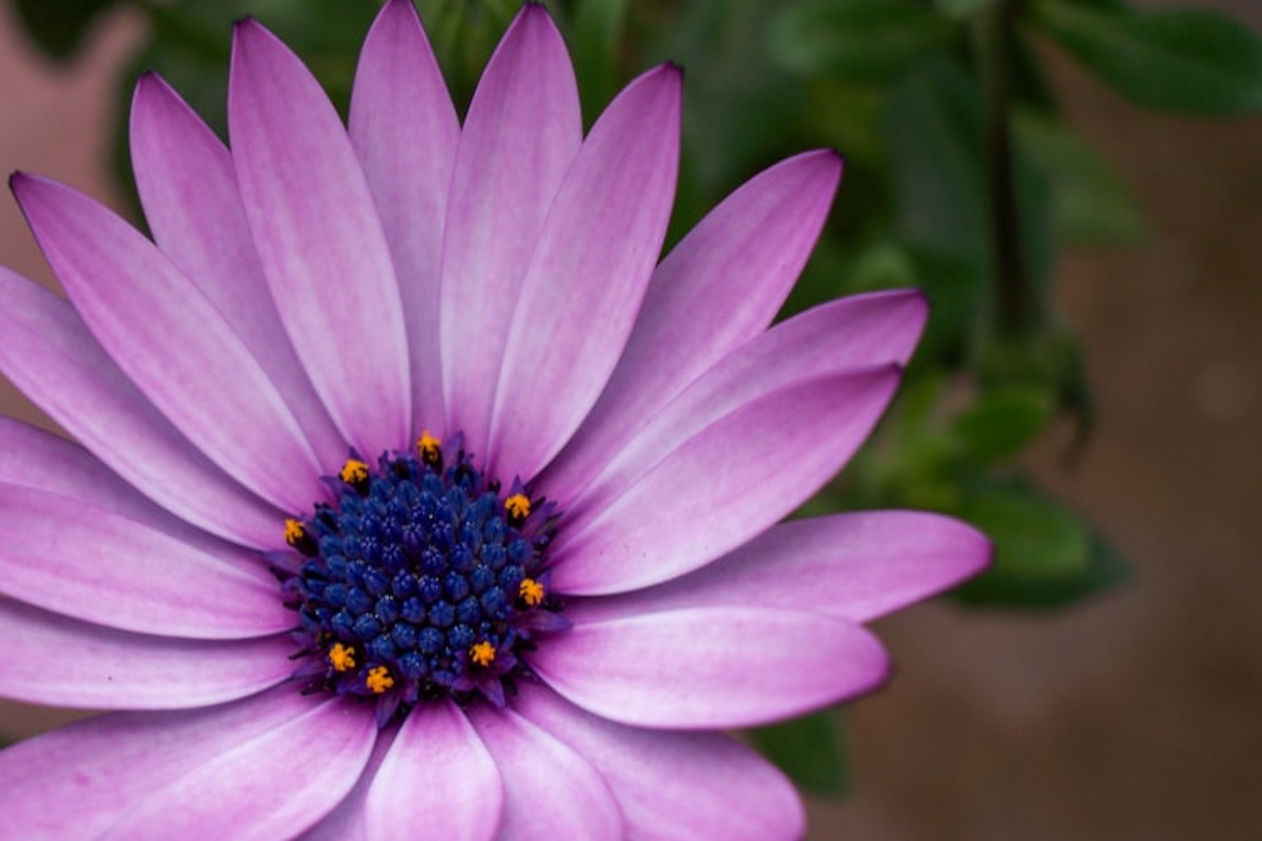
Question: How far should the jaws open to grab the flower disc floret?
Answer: 1.6 centimetres

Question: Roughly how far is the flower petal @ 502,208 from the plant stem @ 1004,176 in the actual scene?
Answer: 5.2 centimetres

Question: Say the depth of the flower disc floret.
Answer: 15.8 centimetres

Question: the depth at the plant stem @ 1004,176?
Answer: 17.5 centimetres

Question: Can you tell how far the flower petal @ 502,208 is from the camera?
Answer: 13.8 centimetres

